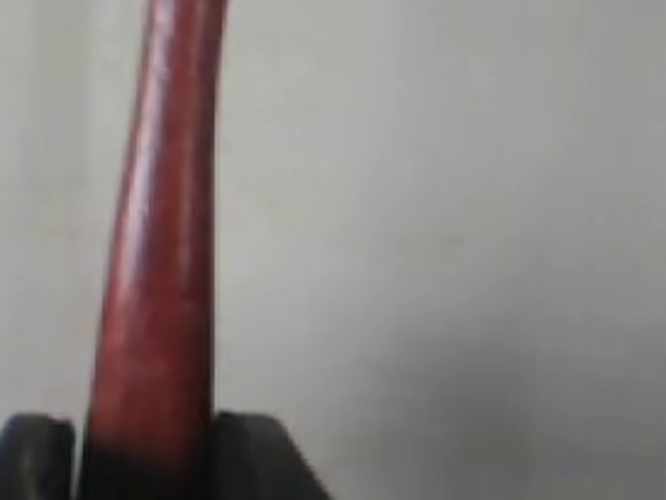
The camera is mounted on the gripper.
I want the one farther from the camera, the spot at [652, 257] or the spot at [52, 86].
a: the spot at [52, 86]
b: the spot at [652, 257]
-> b
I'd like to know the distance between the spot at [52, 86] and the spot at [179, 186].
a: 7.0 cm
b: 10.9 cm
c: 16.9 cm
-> a
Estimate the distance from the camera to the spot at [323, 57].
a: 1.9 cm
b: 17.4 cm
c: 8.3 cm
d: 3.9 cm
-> b
